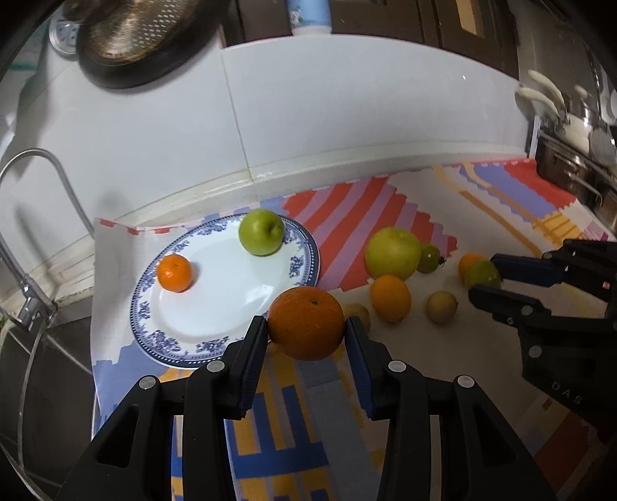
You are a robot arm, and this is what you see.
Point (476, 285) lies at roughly 12.4 cm from the camera.
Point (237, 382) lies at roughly 7.2 cm from the camera.
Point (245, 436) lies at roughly 12.5 cm from the camera.
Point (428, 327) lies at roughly 16.8 cm from the camera.
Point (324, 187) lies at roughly 34.8 cm from the camera.
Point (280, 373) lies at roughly 16.1 cm from the camera.
